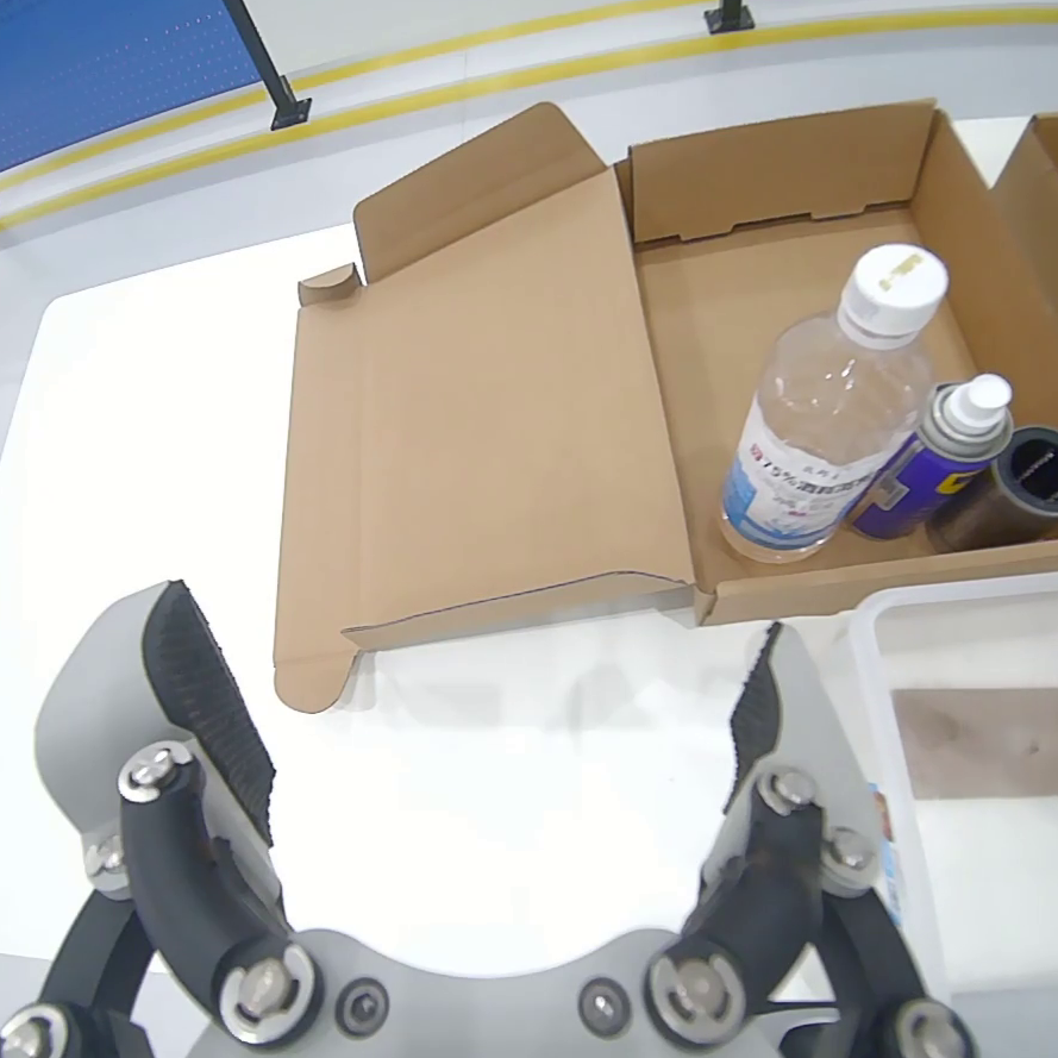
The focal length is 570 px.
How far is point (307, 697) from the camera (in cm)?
34.6
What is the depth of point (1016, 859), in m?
0.278
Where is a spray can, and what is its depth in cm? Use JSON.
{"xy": [964, 429], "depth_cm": 24.4}
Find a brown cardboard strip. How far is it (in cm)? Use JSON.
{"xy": [964, 759], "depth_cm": 29.6}
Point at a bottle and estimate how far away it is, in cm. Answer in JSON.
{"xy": [847, 380], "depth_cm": 21.2}
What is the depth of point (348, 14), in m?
1.620
